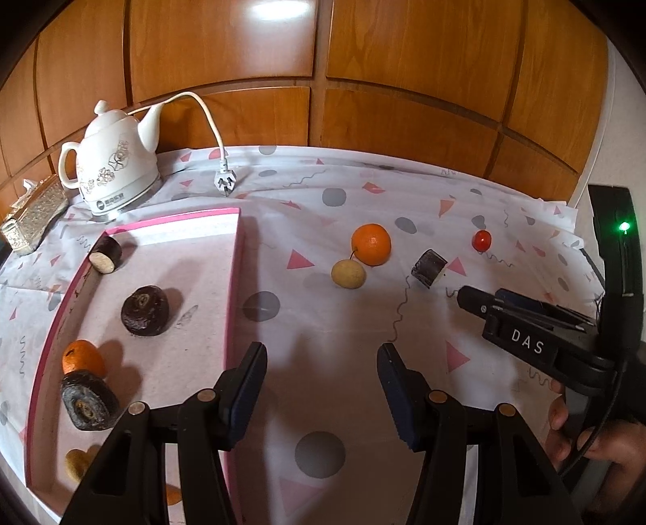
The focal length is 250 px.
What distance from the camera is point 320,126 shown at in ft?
1.279

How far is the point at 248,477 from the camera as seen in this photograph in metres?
0.110

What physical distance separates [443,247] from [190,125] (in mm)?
486

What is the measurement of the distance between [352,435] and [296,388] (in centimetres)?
4.9

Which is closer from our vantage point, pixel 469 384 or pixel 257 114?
pixel 469 384

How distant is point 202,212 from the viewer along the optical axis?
236 mm

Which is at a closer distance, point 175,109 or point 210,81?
point 210,81

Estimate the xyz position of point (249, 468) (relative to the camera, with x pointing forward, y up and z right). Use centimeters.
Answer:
(11.4, -11.3, -4.3)

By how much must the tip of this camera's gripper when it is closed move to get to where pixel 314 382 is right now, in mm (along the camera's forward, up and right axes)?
(29, -34, -4)

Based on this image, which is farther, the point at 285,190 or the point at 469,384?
the point at 285,190

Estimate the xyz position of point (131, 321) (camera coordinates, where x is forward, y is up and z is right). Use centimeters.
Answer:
(14.8, -3.1, -14.5)

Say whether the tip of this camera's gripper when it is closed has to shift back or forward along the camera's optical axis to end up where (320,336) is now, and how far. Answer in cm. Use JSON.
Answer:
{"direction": "forward", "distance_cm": 5.5}

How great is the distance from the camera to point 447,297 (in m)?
0.230

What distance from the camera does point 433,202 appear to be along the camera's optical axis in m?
0.317

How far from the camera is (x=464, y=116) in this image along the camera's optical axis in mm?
345

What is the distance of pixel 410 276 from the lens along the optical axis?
244 mm

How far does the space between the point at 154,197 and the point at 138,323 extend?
268mm

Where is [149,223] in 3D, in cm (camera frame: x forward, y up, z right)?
(22.9, 6.6, -19.6)

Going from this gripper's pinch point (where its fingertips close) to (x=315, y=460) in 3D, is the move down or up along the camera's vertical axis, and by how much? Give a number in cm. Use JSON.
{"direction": "down", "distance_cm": 7.4}

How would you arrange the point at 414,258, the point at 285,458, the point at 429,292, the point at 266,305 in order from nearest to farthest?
1. the point at 285,458
2. the point at 266,305
3. the point at 429,292
4. the point at 414,258

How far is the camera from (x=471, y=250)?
11.46 inches

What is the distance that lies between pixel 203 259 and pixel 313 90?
348 mm

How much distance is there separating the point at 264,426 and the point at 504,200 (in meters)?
0.591

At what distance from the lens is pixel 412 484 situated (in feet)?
0.362

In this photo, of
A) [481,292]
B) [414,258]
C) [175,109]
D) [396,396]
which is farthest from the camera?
[175,109]

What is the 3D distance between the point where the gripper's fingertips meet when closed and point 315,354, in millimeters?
48

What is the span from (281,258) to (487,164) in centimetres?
50.2
